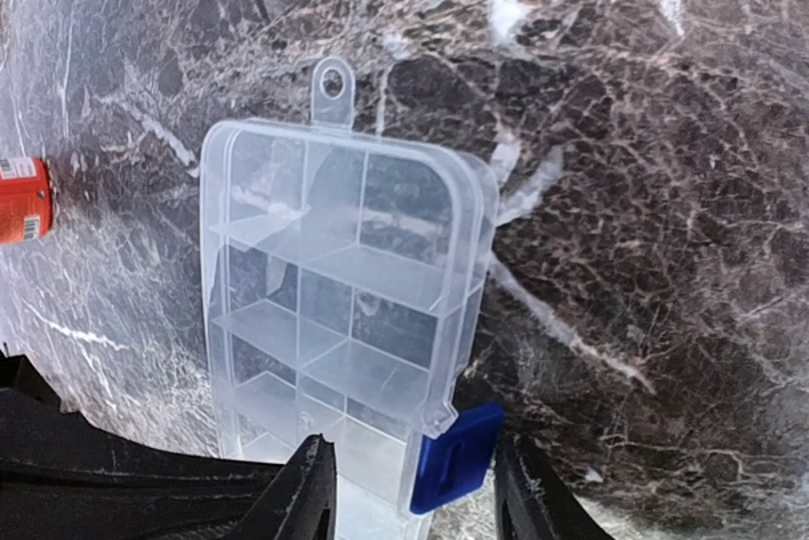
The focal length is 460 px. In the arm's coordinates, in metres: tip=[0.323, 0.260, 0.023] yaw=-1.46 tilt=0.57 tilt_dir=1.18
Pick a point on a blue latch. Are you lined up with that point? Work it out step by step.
Blue latch: at (455, 462)
Going straight down, the gripper lands at: (415, 455)
Gap right in the image ≈ 0.009 m
Gap up in the image ≈ 0.003 m
Image right, in the arm's axes = (cos(yaw), sin(yaw)) = (cos(-1.46), sin(-1.46)) = (0.111, -0.994)
Image up, in the arm's axes = (-sin(yaw), cos(yaw)) = (0.994, 0.111)
Move = gap right × image right + gap up × image up = 0.009 × (0.111, -0.994) + 0.003 × (0.994, 0.111) = (0.004, -0.009) m
Target = tip + move = (0.323, 0.260) + (0.004, -0.009) = (0.327, 0.251) m
Length of the move = √(0.004² + (-0.009)²) = 0.010 m
Lined up (within 0.02 m)? 0.010 < 0.02, so yes
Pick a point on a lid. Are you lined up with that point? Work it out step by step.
Lid: at (348, 242)
Going straight down, the gripper lands at: (415, 455)
Gap right in the image ≈ -0.024 m
Gap up in the image ≈ 0.044 m
Image right, in the arm's axes = (cos(yaw), sin(yaw)) = (cos(-1.46), sin(-1.46)) = (0.111, -0.994)
Image up, in the arm's axes = (-sin(yaw), cos(yaw)) = (0.994, 0.111)
Move = gap right × image right + gap up × image up = -0.024 × (0.111, -0.994) + 0.044 × (0.994, 0.111) = (0.041, 0.029) m
Target = tip + move = (0.323, 0.260) + (0.041, 0.029) = (0.364, 0.289) m
Length of the move = √(0.041² + 0.029²) = 0.050 m
Lined up (within 0.02 m)? 0.050 ≥ 0.02, so no
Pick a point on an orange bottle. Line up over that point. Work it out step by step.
Orange bottle: at (24, 182)
Going straight down, the gripper lands at: (415, 455)
Gap right in the image ≈ -0.265 m
Gap up in the image ≈ 0.056 m
Image right, in the arm's axes = (cos(yaw), sin(yaw)) = (cos(-1.46), sin(-1.46)) = (0.111, -0.994)
Image up, in the arm's axes = (-sin(yaw), cos(yaw)) = (0.994, 0.111)
Move = gap right × image right + gap up × image up = -0.265 × (0.111, -0.994) + 0.056 × (0.994, 0.111) = (0.026, 0.270) m
Target = tip + move = (0.323, 0.260) + (0.026, 0.270) = (0.349, 0.530) m
Length of the move = √(0.026² + 0.270²) = 0.271 m
Lined up already (within 0.02 m)? 0.271 ≥ 0.02, so no
